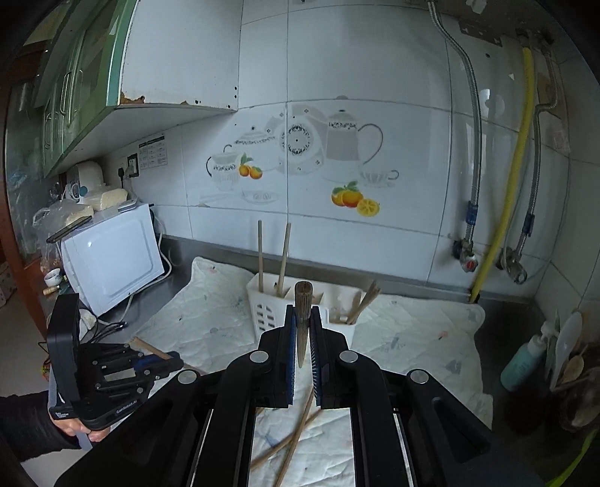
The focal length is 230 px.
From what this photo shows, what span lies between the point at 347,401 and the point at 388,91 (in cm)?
46.2

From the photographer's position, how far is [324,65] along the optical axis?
0.340 metres

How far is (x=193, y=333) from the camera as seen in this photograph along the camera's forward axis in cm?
45.9

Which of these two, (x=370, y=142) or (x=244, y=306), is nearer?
(x=370, y=142)

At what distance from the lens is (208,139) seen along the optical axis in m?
0.500

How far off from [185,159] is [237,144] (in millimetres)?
191

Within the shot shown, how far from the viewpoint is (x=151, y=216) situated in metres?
0.623

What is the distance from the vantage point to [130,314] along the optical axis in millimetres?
507

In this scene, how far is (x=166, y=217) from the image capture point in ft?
2.230

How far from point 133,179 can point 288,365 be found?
93.0 cm

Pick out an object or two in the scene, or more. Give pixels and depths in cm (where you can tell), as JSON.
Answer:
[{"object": "yellow hose", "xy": [506, 210]}, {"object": "white microwave", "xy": [108, 259], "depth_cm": 47.2}, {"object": "holder", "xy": [263, 300], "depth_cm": 38.0}]

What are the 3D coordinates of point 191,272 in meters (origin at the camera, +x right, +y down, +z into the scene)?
(-0.334, 0.054, 0.660)

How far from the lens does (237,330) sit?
477mm

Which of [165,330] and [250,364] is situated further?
[165,330]

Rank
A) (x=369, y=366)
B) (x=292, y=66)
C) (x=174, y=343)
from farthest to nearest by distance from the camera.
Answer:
1. (x=174, y=343)
2. (x=292, y=66)
3. (x=369, y=366)

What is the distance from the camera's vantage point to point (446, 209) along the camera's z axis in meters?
0.377

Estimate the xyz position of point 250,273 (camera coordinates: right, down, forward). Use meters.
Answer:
(-0.124, 0.046, 0.576)

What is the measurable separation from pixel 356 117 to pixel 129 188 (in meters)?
0.848
